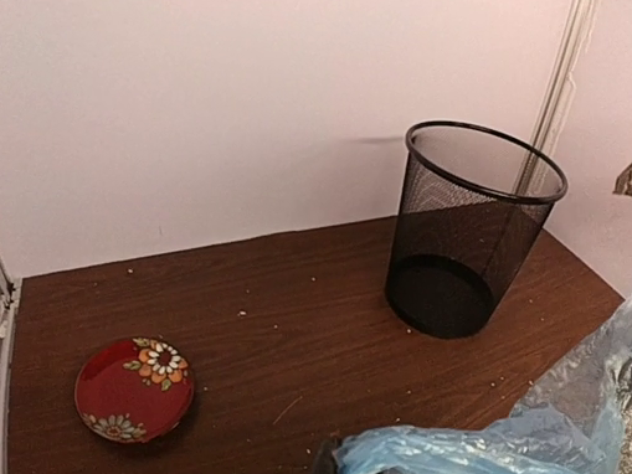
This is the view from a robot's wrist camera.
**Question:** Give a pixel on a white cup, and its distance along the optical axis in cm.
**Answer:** I can't see the white cup here.

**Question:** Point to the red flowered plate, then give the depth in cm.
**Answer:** (133, 389), 47.2 cm

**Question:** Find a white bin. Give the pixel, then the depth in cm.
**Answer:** I'd need a view that shows the white bin, and this one doesn't.

